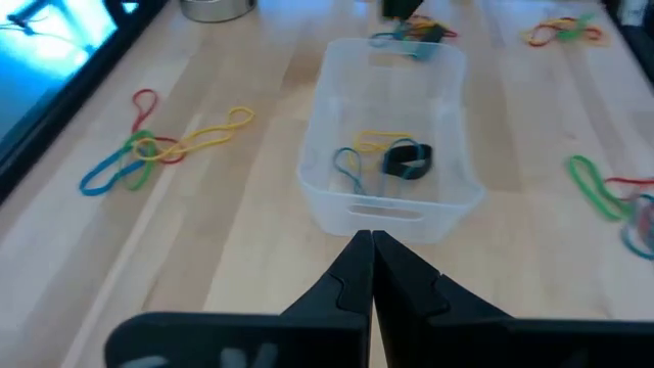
The spot at pixel column 566, row 284 is at a depth of 0.277 m.
The spot at pixel column 351, row 295 is at a depth of 0.063 m.
The spot at pixel column 221, row 221 is at a depth of 0.318 m.
The spot at pixel column 379, row 337 is at a depth of 0.257 m.
The spot at pixel column 187, row 169 is at a depth of 0.355 m.
The spot at pixel column 46, row 278 is at a depth of 0.288 m.
By my estimate, the spot at pixel column 128, row 16 is 0.516 m from the camera.
The distance separating the spot at pixel column 351, row 295 and the spot at pixel column 221, row 221 is roughly 0.277 m.
